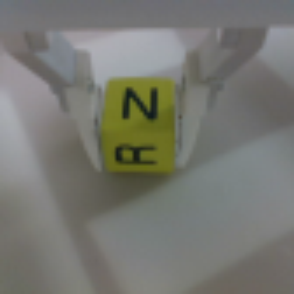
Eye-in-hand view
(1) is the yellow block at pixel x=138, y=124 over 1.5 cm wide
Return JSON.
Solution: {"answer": true}
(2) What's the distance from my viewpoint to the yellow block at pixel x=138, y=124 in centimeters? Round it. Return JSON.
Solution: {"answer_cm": 16}
